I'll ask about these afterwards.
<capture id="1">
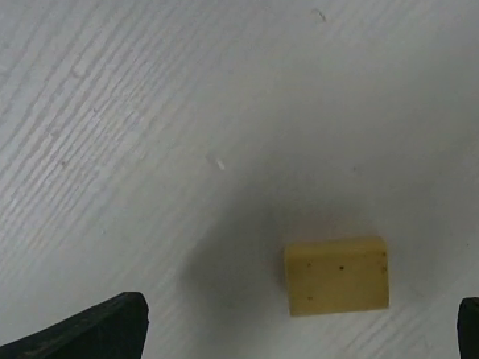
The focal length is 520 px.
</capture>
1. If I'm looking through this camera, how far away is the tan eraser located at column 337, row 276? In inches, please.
The depth is 6.3 inches.
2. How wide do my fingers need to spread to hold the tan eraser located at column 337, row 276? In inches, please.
Close to 0.9 inches.
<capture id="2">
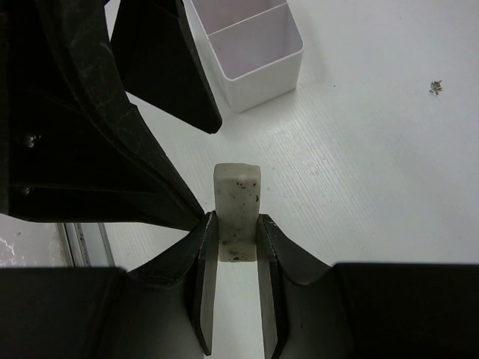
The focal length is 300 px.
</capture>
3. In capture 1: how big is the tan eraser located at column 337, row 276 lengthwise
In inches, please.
around 1.3 inches
